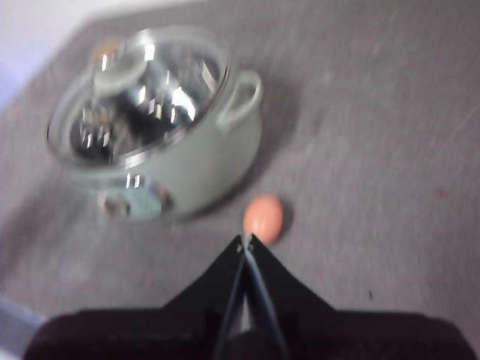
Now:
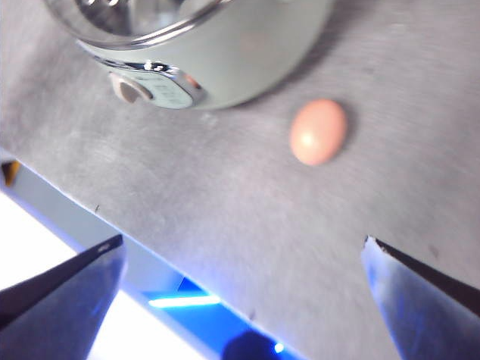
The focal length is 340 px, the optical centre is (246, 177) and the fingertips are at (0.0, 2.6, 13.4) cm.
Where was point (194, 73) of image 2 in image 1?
[166, 182]
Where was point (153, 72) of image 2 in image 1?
[131, 188]
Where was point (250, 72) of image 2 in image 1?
[206, 180]
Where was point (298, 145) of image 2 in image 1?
[251, 230]
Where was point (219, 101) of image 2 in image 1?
[184, 208]
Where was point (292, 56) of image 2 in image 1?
[235, 170]
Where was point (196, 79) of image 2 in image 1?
[166, 187]
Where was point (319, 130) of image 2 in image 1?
[266, 217]
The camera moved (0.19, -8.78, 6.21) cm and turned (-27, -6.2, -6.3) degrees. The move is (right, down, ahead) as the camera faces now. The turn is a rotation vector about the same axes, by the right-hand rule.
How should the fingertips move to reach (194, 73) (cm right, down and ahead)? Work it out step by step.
In image 1: (166, 182)
Lens distortion: small
With the camera's turn undone = (166, 182) rotated by (27, 6.2, 6.3) degrees = (207, 4)
Parallax in y = 4 - 73 = -69 px
Pixels from centre = 4 - 177 = -173 px
Depth = (focal length × move down - pixels from centre × move ahead) / parallax = (340 × (-8.78) - (-173) × 6.21) / (-69) = (-2985.2 - (-1074.33)) / (-69) = -1910.87 / (-69) = 27.7 cm
Right of the camera = (x - centre x) × depth / focal length = (194 - 246) × 27.7 / 340 = -4.2 cm
Down from the camera = (y - centre y) × depth / focal length = (73 - 177) × 27.7 / 340 = -8.5 cm
Offset = (right, down, depth) - fingertips = (-4.2, -8.5, 27.7) - (0.0, 2.6, 13.4) = (-4.2, -11.1, 14.3) cm
Between the fingers? no
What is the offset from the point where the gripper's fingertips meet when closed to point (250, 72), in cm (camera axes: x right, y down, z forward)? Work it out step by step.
In image 1: (206, 180)
Lens distortion: small
With the camera's turn undone = (206, 180) rotated by (27, 6.2, 6.3) degrees = (251, 5)
Parallax in y = 5 - 72 = -67 px
Pixels from centre = 5 - 177 = -172 px
Depth = (focal length × move down - pixels from centre × move ahead) / parallax = (340 × (-8.78) - (-172) × 6.21) / (-67) = (-2985.2 - (-1068.12)) / (-67) = -1917.08 / (-67) = 28.6 cm
Right of the camera = (x - centre x) × depth / focal length = (250 - 246) × 28.6 / 340 = 0.3 cm
Down from the camera = (y - centre y) × depth / focal length = (72 - 177) × 28.6 / 340 = -8.8 cm
Offset = (right, down, depth) - fingertips = (0.3, -8.8, 28.6) - (0.0, 2.6, 13.4) = (0.3, -11.4, 15.2) cm
Between the fingers? no
